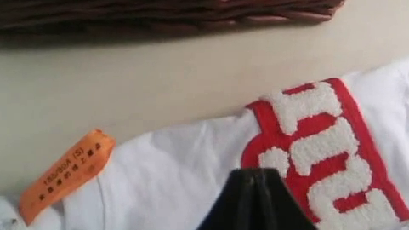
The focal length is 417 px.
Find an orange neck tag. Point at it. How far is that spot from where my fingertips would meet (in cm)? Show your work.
Where the fingertips would meet: pixel (256, 199), depth ≈ 12.0 cm
Orange neck tag: pixel (66, 172), depth ≈ 20.9 cm
Forward = object depth - fingertip depth = 20.9 - 12.0 = 8.9 cm
Right of the fingertips ≈ -9.2 cm
Down from the fingertips ≈ 1.0 cm
Distance = √(forward² + right² + down²) = √(8.9² + (-9.2)² + 1.0²) = 12.8 cm
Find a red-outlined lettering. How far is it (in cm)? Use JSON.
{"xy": [329, 158], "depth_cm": 25.6}
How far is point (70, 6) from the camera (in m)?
0.25
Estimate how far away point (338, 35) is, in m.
0.35
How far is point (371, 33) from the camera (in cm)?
36.1
